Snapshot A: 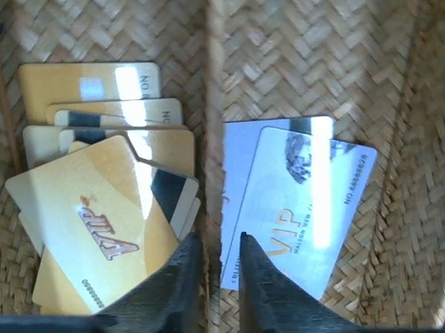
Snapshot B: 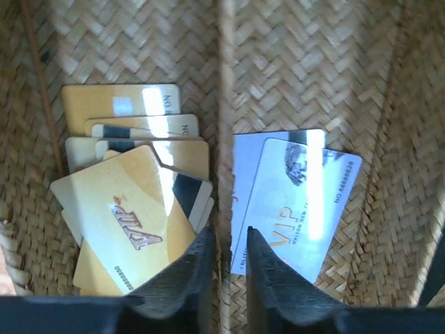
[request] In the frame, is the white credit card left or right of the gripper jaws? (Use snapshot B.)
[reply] right
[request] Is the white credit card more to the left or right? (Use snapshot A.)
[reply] right
